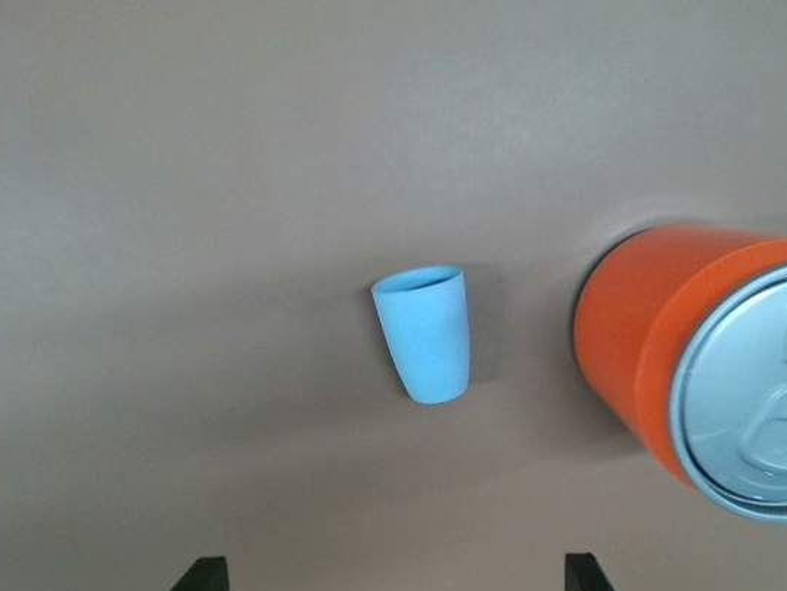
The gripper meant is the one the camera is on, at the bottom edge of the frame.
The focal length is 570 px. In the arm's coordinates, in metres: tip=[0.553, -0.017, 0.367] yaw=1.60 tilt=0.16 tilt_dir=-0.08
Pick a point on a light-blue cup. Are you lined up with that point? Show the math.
Light-blue cup: pixel (420, 302)
Where the gripper would land: (424, 328)
Gap right in the image ≈ -0.002 m
Gap up in the image ≈ 0.021 m
Image right, in the arm's axes = (cos(yaw), sin(yaw)) = (cos(1.60), sin(1.60)) = (-0.029, 1.000)
Image up, in the arm's axes = (-sin(yaw), cos(yaw)) = (-1.000, -0.029)
Move = gap right × image right + gap up × image up = -0.002 × (-0.029, 1.000) + 0.021 × (-1.000, -0.029) = (-0.021, -0.003) m
Target = tip + move = (0.553, -0.017) + (-0.021, -0.003) = (0.532, -0.020) m
Distance to move = √((-0.021)² + (-0.003)²) = 0.021 m
Lined up (within 0.02 m)? 0.021 ≥ 0.02, so no
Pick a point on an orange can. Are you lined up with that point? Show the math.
Orange can: pixel (742, 347)
Where the gripper would land: (424, 328)
Gap right in the image ≈ 0.187 m
Gap up in the image ≈ 0.018 m, ignoring height (the point only appears below the landing spot because of the viewpoint)
Image right, in the arm's axes = (cos(yaw), sin(yaw)) = (cos(1.60), sin(1.60)) = (-0.029, 1.000)
Image up, in the arm's axes = (-sin(yaw), cos(yaw)) = (-1.000, -0.029)
Move = gap right × image right + gap up × image up = 0.187 × (-0.029, 1.000) + 0.018 × (-1.000, -0.029) = (-0.023, 0.186) m
Target = tip + move = (0.553, -0.017) + (-0.023, 0.186) = (0.530, 0.169) m
Distance to move = √((-0.023)² + 0.186²) = 0.187 m
Lined up (within 0.02 m)? 0.187 ≥ 0.02, so no
